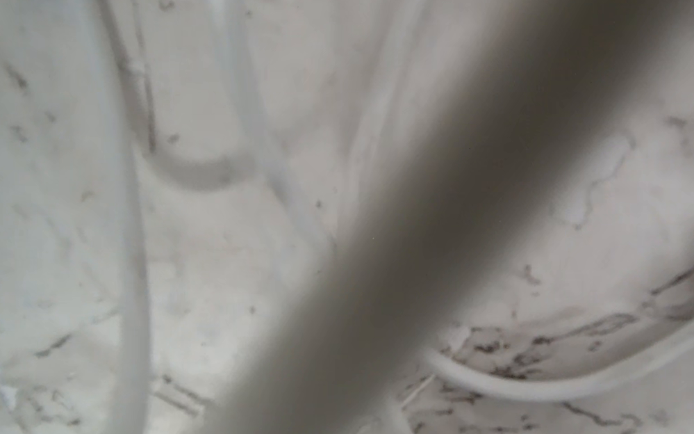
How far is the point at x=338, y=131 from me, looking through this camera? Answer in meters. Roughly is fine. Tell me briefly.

Approximately 0.08 metres.

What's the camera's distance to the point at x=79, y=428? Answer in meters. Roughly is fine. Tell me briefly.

Close to 0.10 metres.

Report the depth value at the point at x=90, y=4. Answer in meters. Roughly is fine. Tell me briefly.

Roughly 0.08 metres.

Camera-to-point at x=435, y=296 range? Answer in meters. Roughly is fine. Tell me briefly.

Roughly 0.08 metres from the viewpoint.

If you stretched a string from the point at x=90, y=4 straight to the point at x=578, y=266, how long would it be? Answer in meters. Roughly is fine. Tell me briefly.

About 0.09 metres.

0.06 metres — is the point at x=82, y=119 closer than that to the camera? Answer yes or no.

No.

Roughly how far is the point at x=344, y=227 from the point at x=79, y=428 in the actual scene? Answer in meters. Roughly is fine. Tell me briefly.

0.07 metres or so.

